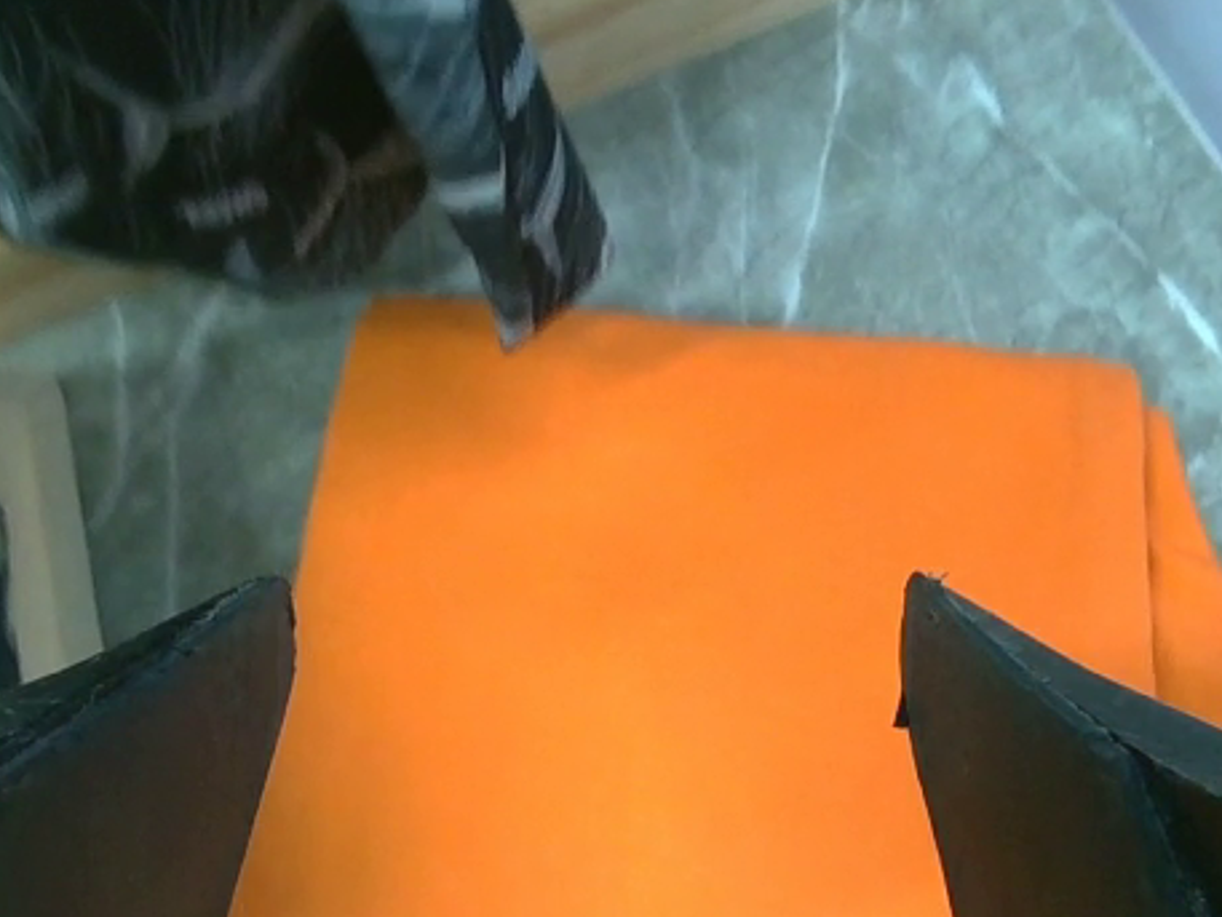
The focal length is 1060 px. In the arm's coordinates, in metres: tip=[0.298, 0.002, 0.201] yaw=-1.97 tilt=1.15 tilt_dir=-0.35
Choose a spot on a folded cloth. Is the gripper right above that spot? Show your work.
Folded cloth: at (691, 723)
Going straight down, the gripper lands at: (676, 687)
Error right in the picture ≈ 0.004 m
Error up in the picture ≈ -0.009 m
Picture right, in the arm's axes = (cos(yaw), sin(yaw)) = (cos(-1.97), sin(-1.97)) = (-0.389, -0.921)
Picture up, in the arm's axes = (-sin(yaw), cos(yaw)) = (0.921, -0.389)
Move = error right * picture right + error up * picture up = 0.004 * (-0.389, -0.921) + (-0.009) * (0.921, -0.389) = (-0.010, 0.000) m
Target = tip + move = (0.298, 0.002) + (-0.010, 0.000) = (0.288, 0.002) m
Distance to move = sqrt((-0.010)^2 + 0.000^2) = 0.010 m
Lined up (within 0.02 m)? 0.010 < 0.02, so yes
